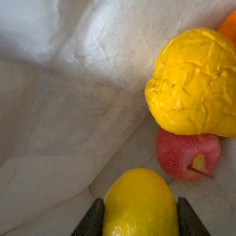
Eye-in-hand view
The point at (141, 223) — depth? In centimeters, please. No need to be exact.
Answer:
about 8 cm
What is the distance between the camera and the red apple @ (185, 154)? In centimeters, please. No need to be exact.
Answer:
about 12 cm
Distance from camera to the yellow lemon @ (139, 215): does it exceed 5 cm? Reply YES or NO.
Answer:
YES
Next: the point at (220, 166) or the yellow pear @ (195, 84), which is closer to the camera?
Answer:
the yellow pear @ (195, 84)
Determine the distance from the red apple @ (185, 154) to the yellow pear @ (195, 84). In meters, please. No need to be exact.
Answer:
about 0.06 m
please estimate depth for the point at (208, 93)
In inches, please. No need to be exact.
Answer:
about 3 in
